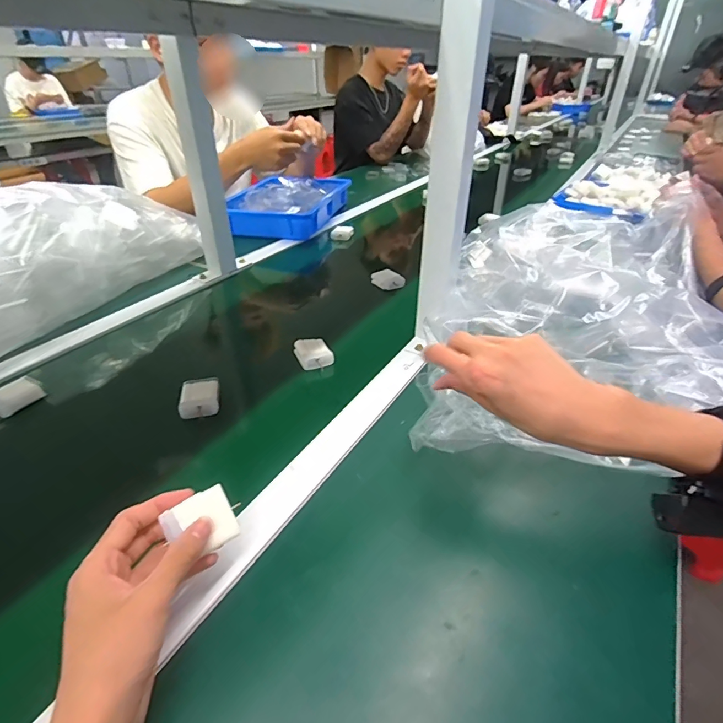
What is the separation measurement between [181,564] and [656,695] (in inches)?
12.77

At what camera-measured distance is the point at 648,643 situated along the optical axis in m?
0.311

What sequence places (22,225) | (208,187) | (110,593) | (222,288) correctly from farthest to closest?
(222,288) → (208,187) → (22,225) → (110,593)

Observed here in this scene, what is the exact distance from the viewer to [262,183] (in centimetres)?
114.1

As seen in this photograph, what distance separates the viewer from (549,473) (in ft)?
1.378

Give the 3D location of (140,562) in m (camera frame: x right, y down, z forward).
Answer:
(-0.161, 0.146, 0.315)

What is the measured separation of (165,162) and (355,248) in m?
1.079

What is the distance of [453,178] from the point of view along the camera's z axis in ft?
1.664

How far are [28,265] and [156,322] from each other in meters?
0.234

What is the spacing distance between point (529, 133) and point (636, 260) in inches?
77.69

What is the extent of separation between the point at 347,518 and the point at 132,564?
17.5 cm

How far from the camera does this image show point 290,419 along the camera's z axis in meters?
1.277

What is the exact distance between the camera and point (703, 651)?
925mm

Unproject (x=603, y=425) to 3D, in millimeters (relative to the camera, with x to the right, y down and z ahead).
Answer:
(187, 49, 334)

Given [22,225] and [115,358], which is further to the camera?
[115,358]

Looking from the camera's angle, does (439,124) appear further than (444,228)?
No

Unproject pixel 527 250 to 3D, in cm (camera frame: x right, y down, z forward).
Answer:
(26.5, -17.7, 69.3)

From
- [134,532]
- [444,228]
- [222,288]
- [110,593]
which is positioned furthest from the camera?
[222,288]

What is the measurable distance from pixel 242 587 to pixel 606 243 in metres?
0.694

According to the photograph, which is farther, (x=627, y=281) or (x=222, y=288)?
(x=222, y=288)

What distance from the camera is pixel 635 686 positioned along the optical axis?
0.953 ft

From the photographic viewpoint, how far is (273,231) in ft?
3.141

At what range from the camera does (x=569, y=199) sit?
3.885ft
